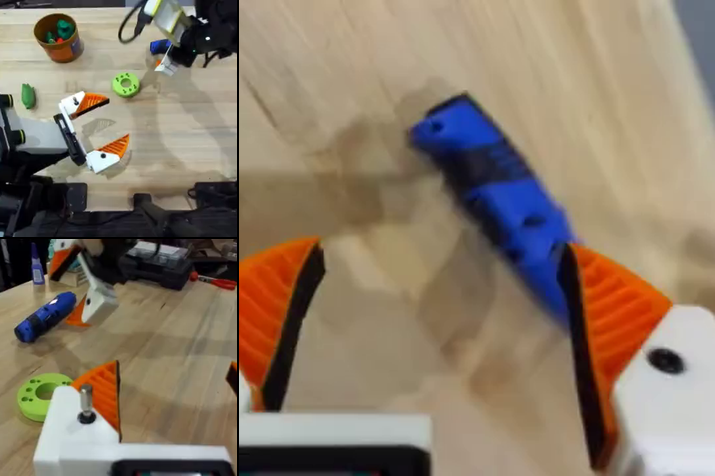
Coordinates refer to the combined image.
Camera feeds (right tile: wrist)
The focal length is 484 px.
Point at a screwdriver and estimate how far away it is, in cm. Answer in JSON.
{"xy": [496, 199], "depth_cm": 28.5}
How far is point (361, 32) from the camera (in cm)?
28.2
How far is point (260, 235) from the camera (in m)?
0.265
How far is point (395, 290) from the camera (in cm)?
30.1
